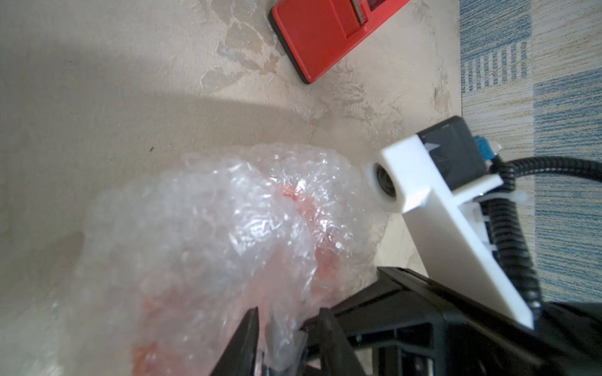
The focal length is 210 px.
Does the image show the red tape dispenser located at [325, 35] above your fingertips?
Yes.
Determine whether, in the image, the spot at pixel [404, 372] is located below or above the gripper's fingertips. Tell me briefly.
The spot at pixel [404, 372] appears below the gripper's fingertips in the image.
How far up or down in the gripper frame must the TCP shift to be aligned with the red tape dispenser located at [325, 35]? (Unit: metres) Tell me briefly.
Looks like 0.109 m up.
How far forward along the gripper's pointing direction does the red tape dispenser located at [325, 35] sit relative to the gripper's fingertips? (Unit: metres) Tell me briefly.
About 0.121 m.
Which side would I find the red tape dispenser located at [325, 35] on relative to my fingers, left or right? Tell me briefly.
Right.
